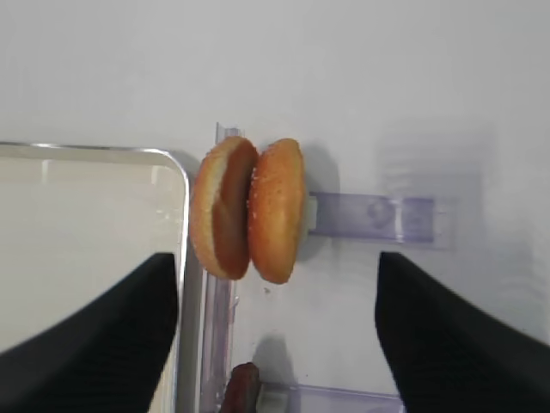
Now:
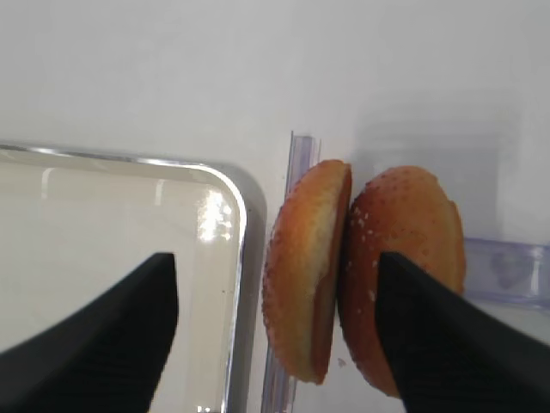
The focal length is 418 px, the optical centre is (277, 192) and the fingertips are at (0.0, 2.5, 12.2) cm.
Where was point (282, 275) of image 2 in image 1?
[195, 202]
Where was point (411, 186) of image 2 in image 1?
[278, 147]
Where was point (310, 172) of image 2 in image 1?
[219, 143]
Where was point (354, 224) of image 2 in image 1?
[251, 177]
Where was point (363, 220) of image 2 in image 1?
[253, 172]
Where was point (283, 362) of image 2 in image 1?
[198, 255]
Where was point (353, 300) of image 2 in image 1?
[248, 222]
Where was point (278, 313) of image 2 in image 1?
[194, 225]
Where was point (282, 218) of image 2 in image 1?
[199, 171]
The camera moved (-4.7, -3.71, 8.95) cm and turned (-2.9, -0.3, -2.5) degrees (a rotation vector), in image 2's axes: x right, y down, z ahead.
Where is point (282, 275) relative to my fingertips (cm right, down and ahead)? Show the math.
In image 1: (195, 202)
Lens distortion: small
Without the rotation = (195, 202) rotated by (2.9, 0.3, 2.5) degrees = (197, 177)
Disparity in y = 177 - 275 = -98 px
Pixels from centre = 177 - 192 = -15 px
Depth = (focal length × move down - pixels from centre × move ahead) / disparity = (418 × (-3.71) - (-15) × 8.95) / (-98) = (-1550.78 - (-134.25)) / (-98) = -1416.53 / (-98) = 14.5 cm
Right of the camera = (x - centre x) × depth / focal length = (282 - 277) × 14.5 / 418 = 0.2 cm
Down from the camera = (y - centre y) × depth / focal length = (275 - 192) × 14.5 / 418 = 2.9 cm
From the fingertips = (right, down, depth) - fingertips = (0.2, 2.9, 14.5) - (0.0, 2.5, 12.2) = (0.2, 0.4, 2.3) cm
Between the fingers? no
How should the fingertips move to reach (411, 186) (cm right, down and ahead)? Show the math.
In image 1: (278, 147)
Lens distortion: small
Without the rotation = (278, 147) rotated by (2.9, 0.3, 2.5) degrees = (283, 126)
Disparity in x = 283 - 411 = -128 px
Pixels from centre = 283 - 277 = 6 px
Depth = (focal length × move right - pixels from centre × move ahead) / disparity = (418 × (-4.7) - 6 × 8.95) / (-128) = (-1964.6 - 53.7) / (-128) = -2018.3 / (-128) = 15.8 cm
Right of the camera = (x - centre x) × depth / focal length = (411 - 277) × 15.8 / 418 = 5.1 cm
Down from the camera = (y - centre y) × depth / focal length = (186 - 192) × 15.8 / 418 = -0.2 cm
From the fingertips = (right, down, depth) - fingertips = (5.1, -0.2, 15.8) - (0.0, 2.5, 12.2) = (5.1, -2.7, 3.6) cm
Between the fingers? no
